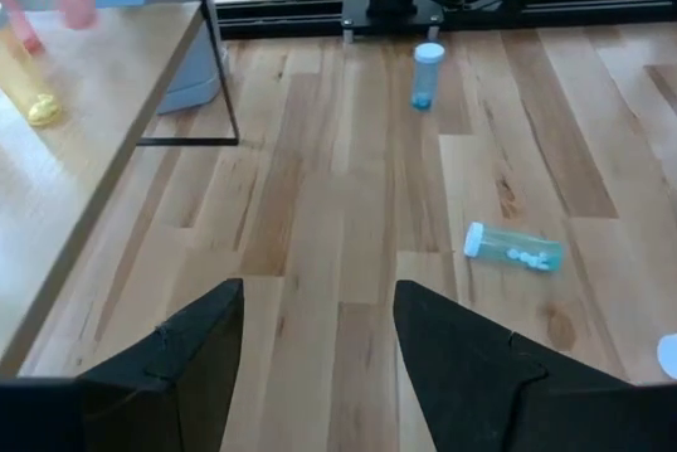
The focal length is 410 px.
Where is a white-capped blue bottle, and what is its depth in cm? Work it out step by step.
Location: (428, 56)
Opposite edges: (416, 107), (431, 43)
Size in the image = sqrt((431 - 416)^2 + (107 - 43)^2) = 66 px
True size: about 6.3 cm
Depth = focal length * true size / size in the image = 410 * 6.3 / 66 = 39.1 cm
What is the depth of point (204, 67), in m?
0.455
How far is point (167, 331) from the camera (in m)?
0.073
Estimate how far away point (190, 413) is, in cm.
6.1
